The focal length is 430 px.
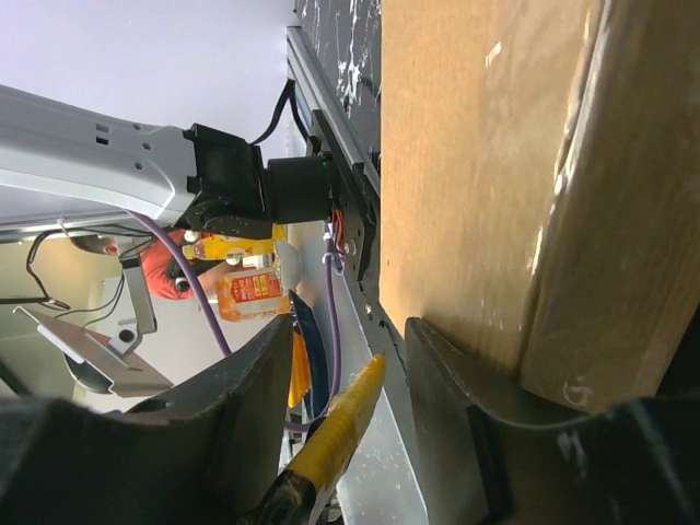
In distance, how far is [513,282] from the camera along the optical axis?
0.303 feet

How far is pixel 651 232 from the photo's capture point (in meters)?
0.082

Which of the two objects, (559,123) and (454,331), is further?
(454,331)

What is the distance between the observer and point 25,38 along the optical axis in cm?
52.4

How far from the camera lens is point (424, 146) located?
0.125 metres

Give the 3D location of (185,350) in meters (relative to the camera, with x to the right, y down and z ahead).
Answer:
(-0.699, 0.345, 1.765)

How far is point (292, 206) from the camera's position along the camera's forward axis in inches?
15.36

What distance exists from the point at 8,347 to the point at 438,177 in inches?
89.69

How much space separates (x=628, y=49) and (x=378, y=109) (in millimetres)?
252

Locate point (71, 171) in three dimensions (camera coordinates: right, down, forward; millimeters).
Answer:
(-199, -68, 299)

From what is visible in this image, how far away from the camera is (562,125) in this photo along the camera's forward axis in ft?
0.242

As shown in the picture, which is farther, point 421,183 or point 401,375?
point 401,375

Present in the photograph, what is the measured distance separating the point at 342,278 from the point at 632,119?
399 millimetres

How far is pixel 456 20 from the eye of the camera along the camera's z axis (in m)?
0.100

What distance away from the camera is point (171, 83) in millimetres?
611

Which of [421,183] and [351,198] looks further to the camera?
[351,198]

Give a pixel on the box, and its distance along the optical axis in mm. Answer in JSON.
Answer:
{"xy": [470, 164], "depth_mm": 103}

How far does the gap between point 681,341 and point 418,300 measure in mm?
73

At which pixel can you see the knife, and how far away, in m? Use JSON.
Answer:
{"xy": [335, 431], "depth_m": 0.119}
